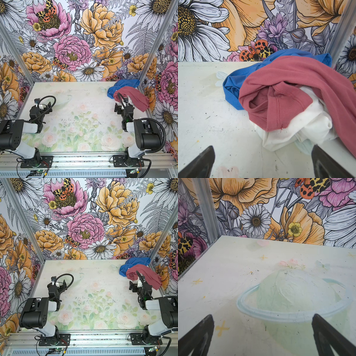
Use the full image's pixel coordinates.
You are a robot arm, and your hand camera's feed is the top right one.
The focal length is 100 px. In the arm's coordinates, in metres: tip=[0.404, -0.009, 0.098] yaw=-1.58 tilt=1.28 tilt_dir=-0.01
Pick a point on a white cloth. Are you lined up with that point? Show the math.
White cloth: pixel (305, 128)
Where the gripper would land if it went straight down: (262, 172)
Gap right in the picture ~ 0.063 m
Gap up in the picture ~ 0.039 m
Picture right, in the arm's axes = (cos(yaw), sin(yaw)) = (cos(-1.58), sin(-1.58)) = (-0.009, -1.000)
Picture up, in the arm's axes = (-sin(yaw), cos(yaw)) = (1.000, -0.009)
Move = gap right * picture right + gap up * picture up = 0.063 * (-0.009, -1.000) + 0.039 * (1.000, -0.009) = (0.038, -0.063) m
Goal = tip + move = (0.404, -0.009) + (0.038, -0.063) = (0.442, -0.072) m
Distance to move = sqrt(0.038**2 + (-0.063)**2) = 0.074 m
Lined up (within 0.02 m)? 0.074 >= 0.02, so no
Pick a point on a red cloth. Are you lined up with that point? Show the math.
Red cloth: pixel (300, 72)
Where the gripper would land if it went straight down: (262, 172)
Gap right in the picture ~ 0.062 m
Gap up in the picture ~ 0.103 m
Picture right, in the arm's axes = (cos(yaw), sin(yaw)) = (cos(-1.58), sin(-1.58)) = (-0.009, -1.000)
Picture up, in the arm's axes = (-sin(yaw), cos(yaw)) = (1.000, -0.009)
Move = gap right * picture right + gap up * picture up = 0.062 * (-0.009, -1.000) + 0.103 * (1.000, -0.009) = (0.102, -0.063) m
Goal = tip + move = (0.404, -0.009) + (0.102, -0.063) = (0.506, -0.072) m
Distance to move = sqrt(0.102**2 + (-0.063)**2) = 0.120 m
Lined up (within 0.02 m)? 0.120 >= 0.02, so no
